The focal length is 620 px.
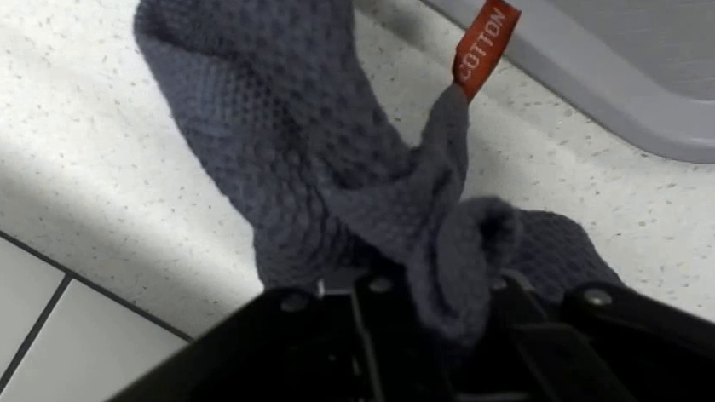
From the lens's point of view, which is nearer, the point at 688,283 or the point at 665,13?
the point at 665,13

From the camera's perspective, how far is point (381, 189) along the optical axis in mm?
144

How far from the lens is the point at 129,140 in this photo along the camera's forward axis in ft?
1.04

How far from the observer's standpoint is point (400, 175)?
146mm

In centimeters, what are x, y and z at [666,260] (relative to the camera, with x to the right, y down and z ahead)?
(15.2, 2.9, 32.8)

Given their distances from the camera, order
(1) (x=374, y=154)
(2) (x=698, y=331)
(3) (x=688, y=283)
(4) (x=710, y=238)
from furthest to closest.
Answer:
(3) (x=688, y=283) > (4) (x=710, y=238) > (1) (x=374, y=154) > (2) (x=698, y=331)

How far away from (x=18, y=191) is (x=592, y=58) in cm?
31.2

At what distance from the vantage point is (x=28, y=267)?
0.38 metres

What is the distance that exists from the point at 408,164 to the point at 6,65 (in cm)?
24.5

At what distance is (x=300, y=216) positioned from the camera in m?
0.15

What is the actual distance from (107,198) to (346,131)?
249mm

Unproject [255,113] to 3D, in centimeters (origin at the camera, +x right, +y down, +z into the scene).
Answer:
(-2.4, -2.1, 14.4)

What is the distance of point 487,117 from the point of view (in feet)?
0.94

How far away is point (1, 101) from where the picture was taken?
309 millimetres

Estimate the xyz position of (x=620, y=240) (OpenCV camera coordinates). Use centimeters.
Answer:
(12.8, 1.9, 32.3)

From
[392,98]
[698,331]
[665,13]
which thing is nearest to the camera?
[698,331]

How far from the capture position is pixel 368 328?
0.10 m

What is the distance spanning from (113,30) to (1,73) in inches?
2.91

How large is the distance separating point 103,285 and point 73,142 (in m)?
0.12

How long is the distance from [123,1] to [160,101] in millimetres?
52

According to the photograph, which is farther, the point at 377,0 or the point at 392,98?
the point at 392,98

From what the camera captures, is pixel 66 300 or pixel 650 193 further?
pixel 66 300

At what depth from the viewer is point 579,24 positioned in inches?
9.81
